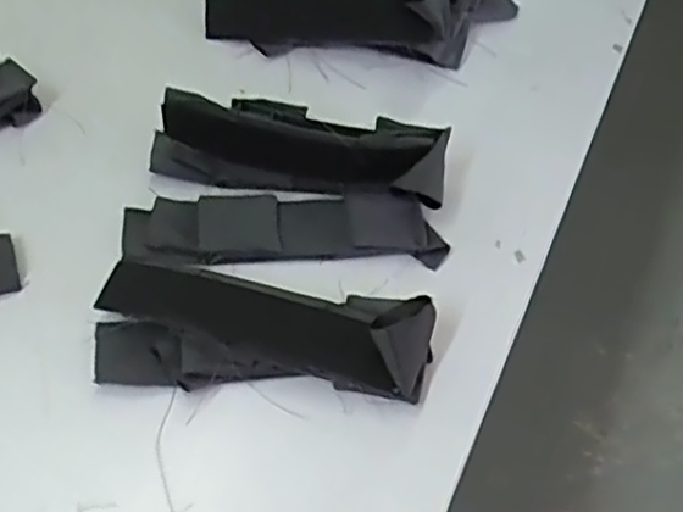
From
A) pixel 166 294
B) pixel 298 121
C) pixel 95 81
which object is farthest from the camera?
pixel 95 81

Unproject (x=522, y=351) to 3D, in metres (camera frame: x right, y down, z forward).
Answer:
(0.343, 0.182, 1.510)

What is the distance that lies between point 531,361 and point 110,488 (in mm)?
1214

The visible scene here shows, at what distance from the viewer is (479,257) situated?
54.5 cm

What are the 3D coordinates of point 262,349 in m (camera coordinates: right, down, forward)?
(-0.046, 0.054, 0.456)

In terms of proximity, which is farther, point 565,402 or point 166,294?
point 565,402

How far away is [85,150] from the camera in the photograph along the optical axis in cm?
56.7

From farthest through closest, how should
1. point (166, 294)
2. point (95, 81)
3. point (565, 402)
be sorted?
1. point (565, 402)
2. point (95, 81)
3. point (166, 294)

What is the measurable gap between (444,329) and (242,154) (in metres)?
0.19

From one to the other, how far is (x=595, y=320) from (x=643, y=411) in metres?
0.20

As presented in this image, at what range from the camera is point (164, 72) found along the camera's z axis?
0.66 metres

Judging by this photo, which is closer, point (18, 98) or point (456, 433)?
point (456, 433)

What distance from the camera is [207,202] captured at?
52.6 centimetres

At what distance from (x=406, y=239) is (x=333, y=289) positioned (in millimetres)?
72

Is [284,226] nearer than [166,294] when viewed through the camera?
No

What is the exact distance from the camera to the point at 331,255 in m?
0.52

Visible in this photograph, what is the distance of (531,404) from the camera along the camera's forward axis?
1.52 metres

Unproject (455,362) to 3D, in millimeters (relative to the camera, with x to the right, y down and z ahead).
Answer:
(69, 65, 480)

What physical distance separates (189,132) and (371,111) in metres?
0.18

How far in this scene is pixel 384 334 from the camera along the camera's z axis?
0.44 metres

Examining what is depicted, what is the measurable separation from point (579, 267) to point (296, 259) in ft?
3.82

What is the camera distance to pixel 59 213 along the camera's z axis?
522mm

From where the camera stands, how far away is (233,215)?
0.52 m
